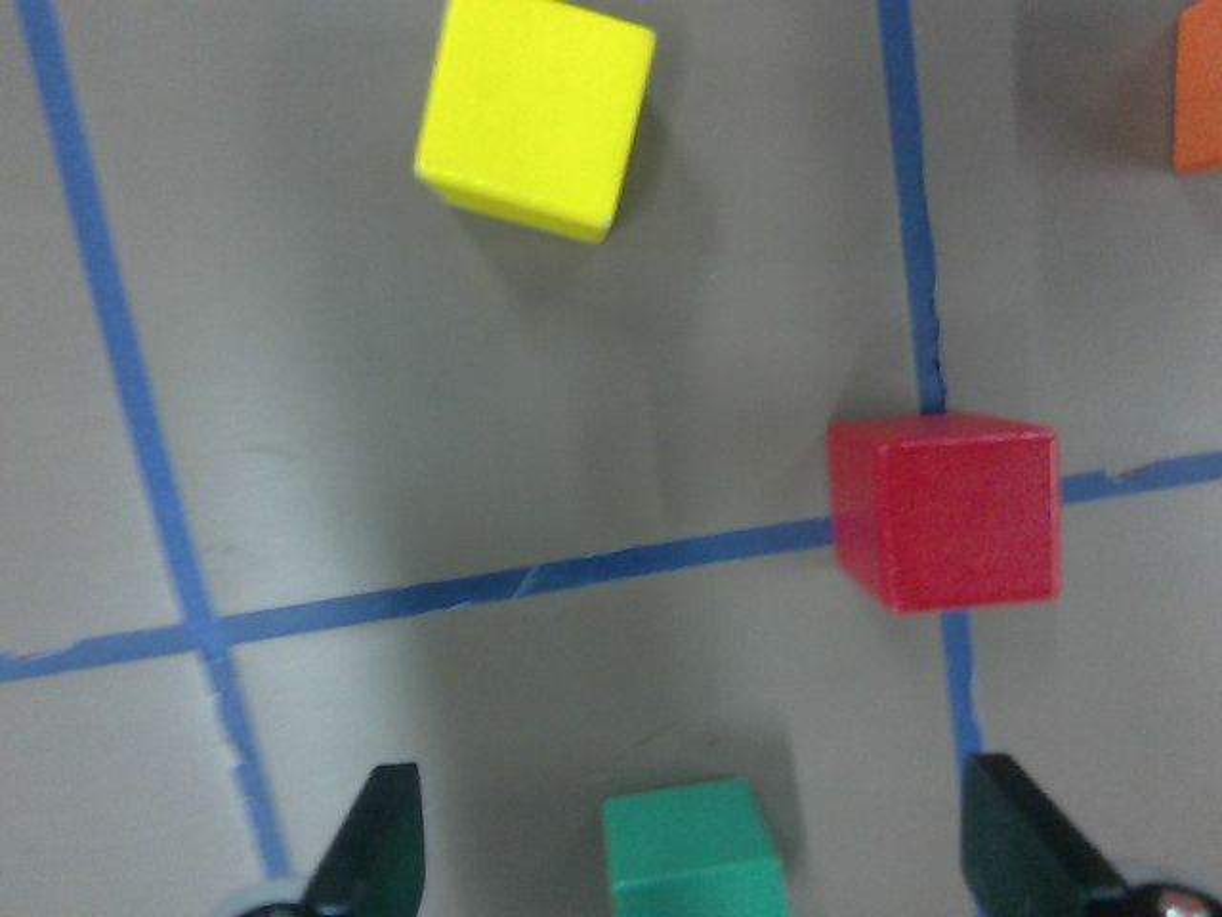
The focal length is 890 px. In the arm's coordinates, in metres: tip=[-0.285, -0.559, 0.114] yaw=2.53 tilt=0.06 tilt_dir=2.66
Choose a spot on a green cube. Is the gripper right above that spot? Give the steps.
Green cube: at (690, 849)
Where the gripper would land: (632, 599)
Gap right in the picture ≈ 0.014 m
Gap up in the picture ≈ -0.068 m
Picture right, in the arm's axes = (cos(yaw), sin(yaw)) = (cos(2.53), sin(2.53)) = (-0.819, 0.574)
Picture up, in the arm's axes = (-sin(yaw), cos(yaw)) = (-0.574, -0.819)
Move = gap right × picture right + gap up × picture up = 0.014 × (-0.819, 0.574) + (-0.068) × (-0.574, -0.819) = (0.028, 0.064) m
New position = tip + move = (-0.285, -0.559) + (0.028, 0.064) = (-0.257, -0.495) m
Distance to move = √(0.028² + 0.064²) = 0.070 m
Lined up (within 0.02 m)? 0.070 ≥ 0.02, so no
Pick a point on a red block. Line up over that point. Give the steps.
Red block: at (944, 501)
Where the gripper would land: (632, 599)
Gap right in the picture ≈ 0.081 m
Gap up in the picture ≈ 0.037 m
Picture right, in the arm's axes = (cos(yaw), sin(yaw)) = (cos(2.53), sin(2.53)) = (-0.819, 0.574)
Picture up, in the arm's axes = (-sin(yaw), cos(yaw)) = (-0.574, -0.819)
Move = gap right × picture right + gap up × picture up = 0.081 × (-0.819, 0.574) + 0.037 × (-0.574, -0.819) = (-0.088, 0.016) m
New position = tip + move = (-0.285, -0.559) + (-0.088, 0.016) = (-0.373, -0.543) m
Distance to move = √((-0.088)² + 0.016²) = 0.089 m
Lined up to begin with (within 0.02 m)? 0.089 ≥ 0.02, so no
